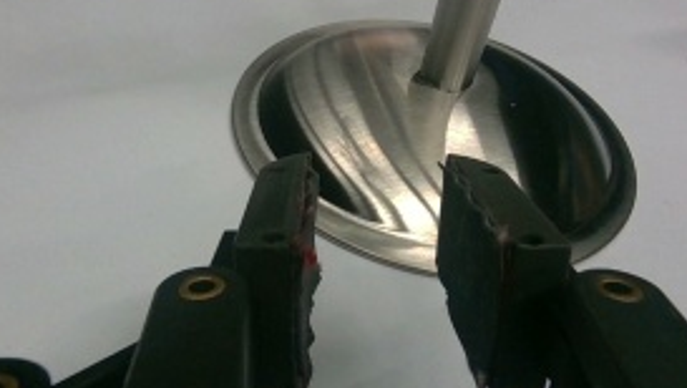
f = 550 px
<question>Which object, the point at (59, 248) or the point at (159, 293), has more distance to the camera? Tell me briefly.</question>
<answer>Probably the point at (59, 248).</answer>
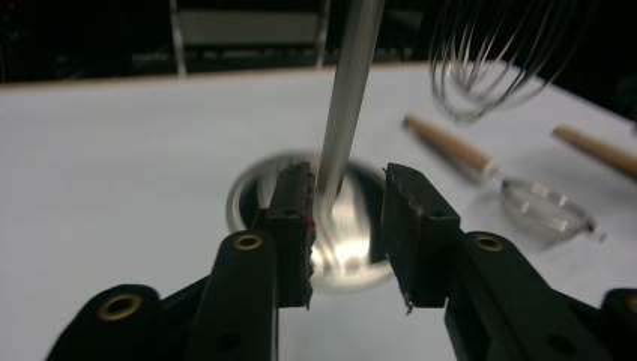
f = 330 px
<question>Which object, the point at (576, 310) or the point at (547, 101), has more distance to the camera? Tell me briefly.</question>
<answer>Probably the point at (547, 101).</answer>
